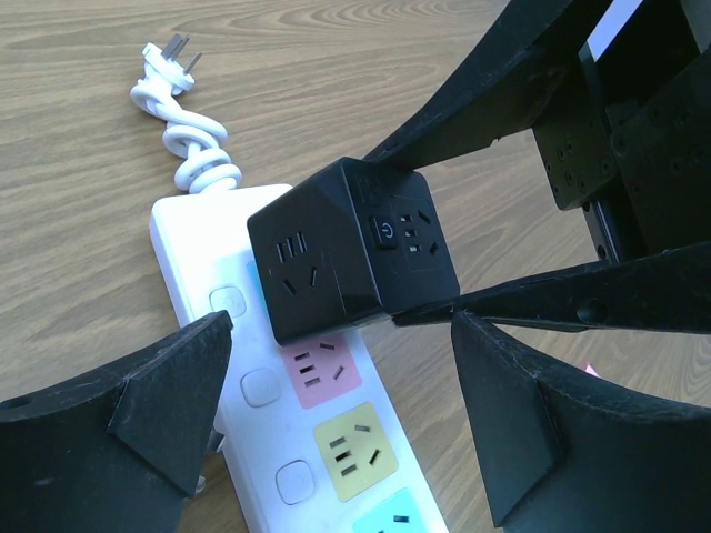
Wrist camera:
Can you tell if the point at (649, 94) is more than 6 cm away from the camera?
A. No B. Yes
B

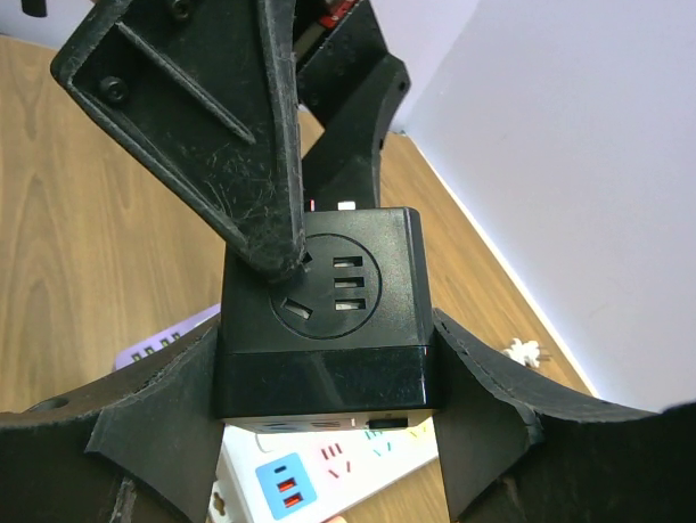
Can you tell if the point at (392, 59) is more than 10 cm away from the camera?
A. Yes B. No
A

